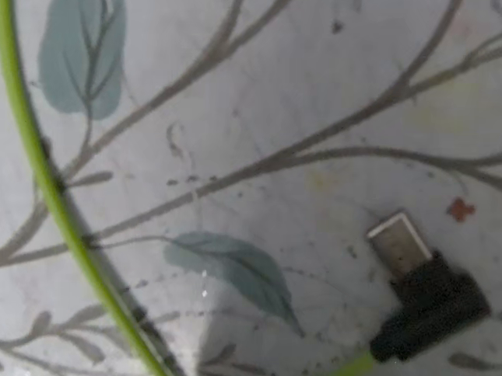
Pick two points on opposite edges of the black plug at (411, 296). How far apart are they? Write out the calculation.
Physical size ≈ 2.2 cm
Edge pixels: (374, 227), (437, 343)
Apparent size = √((437 − 374)² + (343 − 227)²) = 132 px
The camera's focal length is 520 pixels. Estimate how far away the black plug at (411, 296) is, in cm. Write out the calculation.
Distance = focal length × physical size ÷ apparent size = 520 × 2.2 ÷ 132 = 8.7 cm
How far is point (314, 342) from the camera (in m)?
0.09
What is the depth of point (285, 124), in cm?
8.4
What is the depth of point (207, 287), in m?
0.09
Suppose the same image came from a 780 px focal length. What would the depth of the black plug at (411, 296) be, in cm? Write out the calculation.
Distance = focal length × physical size ÷ apparent size = 780 × 2.2 ÷ 132 = 13.0 cm
